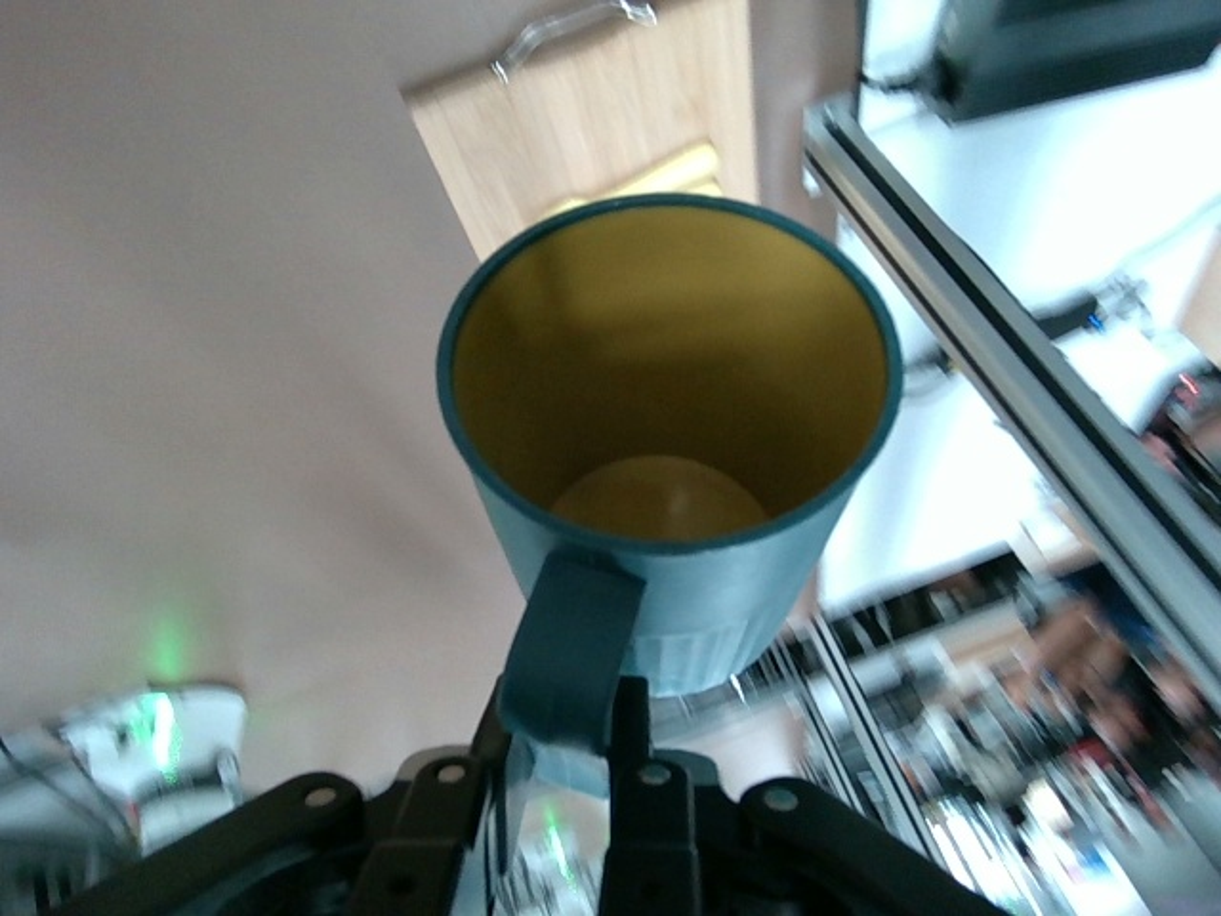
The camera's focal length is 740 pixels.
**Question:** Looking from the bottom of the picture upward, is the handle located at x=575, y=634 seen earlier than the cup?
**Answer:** Yes.

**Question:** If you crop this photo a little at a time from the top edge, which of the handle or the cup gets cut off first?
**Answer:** The cup.

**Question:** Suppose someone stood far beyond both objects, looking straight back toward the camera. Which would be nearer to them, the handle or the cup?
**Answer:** The cup.

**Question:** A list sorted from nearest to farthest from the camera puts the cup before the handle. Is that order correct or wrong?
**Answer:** Wrong.

